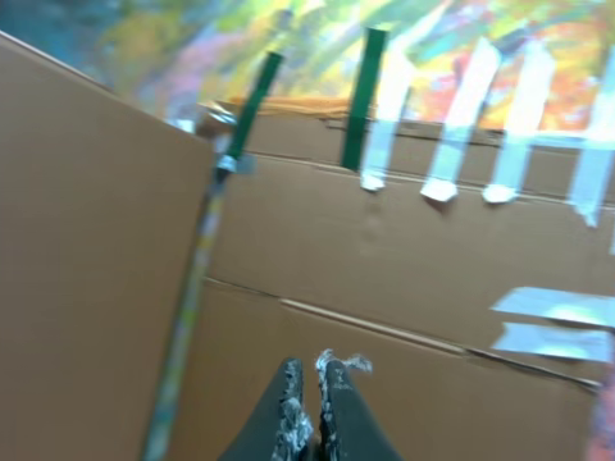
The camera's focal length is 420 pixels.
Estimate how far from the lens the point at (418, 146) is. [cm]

83.5

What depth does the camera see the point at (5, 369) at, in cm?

61.0

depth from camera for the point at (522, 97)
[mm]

777

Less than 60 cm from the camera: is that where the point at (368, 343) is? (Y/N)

N

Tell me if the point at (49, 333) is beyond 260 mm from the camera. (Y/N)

Y

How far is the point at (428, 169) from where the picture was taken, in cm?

82.4

